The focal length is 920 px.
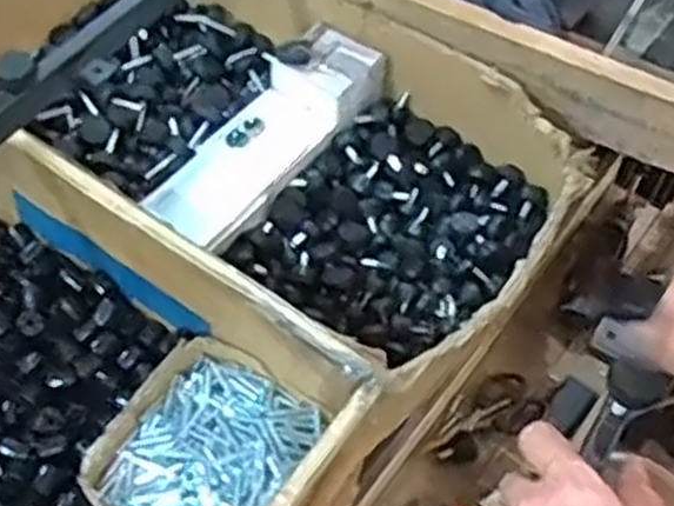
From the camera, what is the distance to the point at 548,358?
90.7cm

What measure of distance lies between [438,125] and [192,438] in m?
0.412

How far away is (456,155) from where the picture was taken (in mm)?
897

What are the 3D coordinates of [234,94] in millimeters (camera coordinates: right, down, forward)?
(-109, -168, 980)

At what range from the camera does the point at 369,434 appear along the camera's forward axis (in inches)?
25.36

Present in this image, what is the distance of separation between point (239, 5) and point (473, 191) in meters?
0.330

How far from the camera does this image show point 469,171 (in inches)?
35.25

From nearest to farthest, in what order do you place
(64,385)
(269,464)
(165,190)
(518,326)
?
1. (269,464)
2. (64,385)
3. (165,190)
4. (518,326)

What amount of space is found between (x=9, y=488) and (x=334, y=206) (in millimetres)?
376

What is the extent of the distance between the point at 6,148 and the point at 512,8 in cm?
46.9

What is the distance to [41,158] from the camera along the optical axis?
708mm

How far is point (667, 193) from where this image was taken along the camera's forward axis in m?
1.059

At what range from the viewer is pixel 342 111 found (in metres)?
0.888

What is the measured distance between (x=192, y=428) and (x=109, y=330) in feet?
0.429

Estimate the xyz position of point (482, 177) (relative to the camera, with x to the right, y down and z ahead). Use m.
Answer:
(0.141, -0.073, 0.894)

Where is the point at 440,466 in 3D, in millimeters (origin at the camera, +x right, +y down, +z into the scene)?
(92, 190, 818)

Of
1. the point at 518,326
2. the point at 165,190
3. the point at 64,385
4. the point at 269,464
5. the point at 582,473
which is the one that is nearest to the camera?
the point at 582,473

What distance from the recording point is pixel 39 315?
77.5cm

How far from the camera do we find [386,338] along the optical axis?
0.815 metres

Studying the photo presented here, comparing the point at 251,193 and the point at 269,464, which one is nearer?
the point at 269,464

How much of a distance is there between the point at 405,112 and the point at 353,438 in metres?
0.410

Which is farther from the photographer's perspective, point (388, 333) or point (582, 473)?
point (388, 333)

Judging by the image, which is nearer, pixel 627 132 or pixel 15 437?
pixel 15 437
